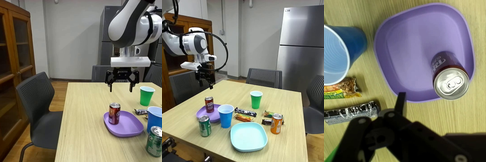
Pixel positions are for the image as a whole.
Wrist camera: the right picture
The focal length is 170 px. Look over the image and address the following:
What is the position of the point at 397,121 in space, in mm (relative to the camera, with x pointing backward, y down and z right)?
(-110, 27, -5)

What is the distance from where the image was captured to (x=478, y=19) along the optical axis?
0.301 m

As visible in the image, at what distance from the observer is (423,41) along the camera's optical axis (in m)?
0.332

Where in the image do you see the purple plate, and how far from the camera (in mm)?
(412, 56), 346 mm

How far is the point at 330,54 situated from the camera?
309 mm

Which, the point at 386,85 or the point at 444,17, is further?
the point at 386,85

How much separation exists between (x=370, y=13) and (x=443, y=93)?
20.9cm

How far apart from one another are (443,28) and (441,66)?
4.27 inches

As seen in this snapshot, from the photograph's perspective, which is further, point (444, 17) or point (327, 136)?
point (327, 136)

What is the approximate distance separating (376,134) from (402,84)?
26.2 centimetres

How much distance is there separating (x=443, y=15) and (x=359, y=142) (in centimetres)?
28.5

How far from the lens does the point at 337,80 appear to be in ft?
0.846

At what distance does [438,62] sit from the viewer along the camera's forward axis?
27.7cm

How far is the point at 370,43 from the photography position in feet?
1.145

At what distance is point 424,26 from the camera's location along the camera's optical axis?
0.320 metres

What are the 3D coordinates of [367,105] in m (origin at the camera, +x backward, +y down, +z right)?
(-0.393, 0.056, -0.087)

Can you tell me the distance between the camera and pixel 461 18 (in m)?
0.294

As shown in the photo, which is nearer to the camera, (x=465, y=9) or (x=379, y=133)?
(x=379, y=133)

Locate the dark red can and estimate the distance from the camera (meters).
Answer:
[450, 75], 0.234 meters
